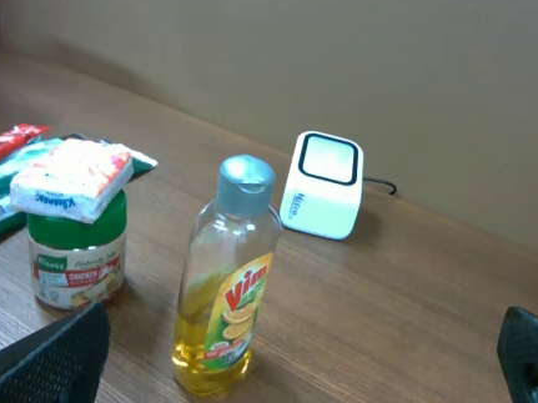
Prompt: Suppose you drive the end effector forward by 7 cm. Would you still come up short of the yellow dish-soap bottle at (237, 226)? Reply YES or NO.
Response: YES

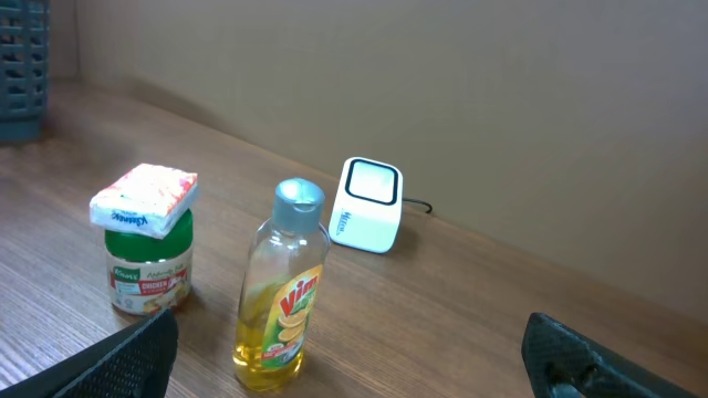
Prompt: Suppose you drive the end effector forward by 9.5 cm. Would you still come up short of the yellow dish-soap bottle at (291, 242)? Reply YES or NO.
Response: YES

